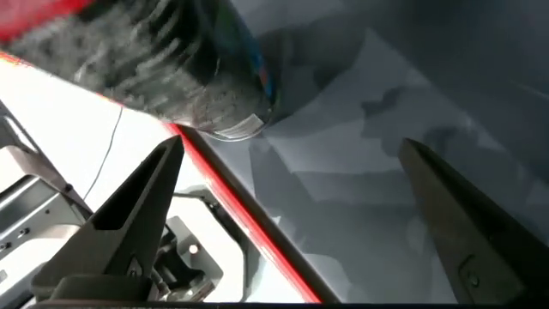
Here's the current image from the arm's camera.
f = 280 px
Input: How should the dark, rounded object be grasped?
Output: Gently, around its sides
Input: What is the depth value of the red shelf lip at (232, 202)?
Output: Its depth is about 8.1 inches.
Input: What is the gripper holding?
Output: Nothing
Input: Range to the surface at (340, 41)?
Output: Close to 8.5 inches.
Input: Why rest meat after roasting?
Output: Resting lets the juices settle back through the meat, so less runs out when it's cut.
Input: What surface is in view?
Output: It's a smooth grey surface with a red edge.
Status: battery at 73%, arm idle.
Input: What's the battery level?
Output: 73%
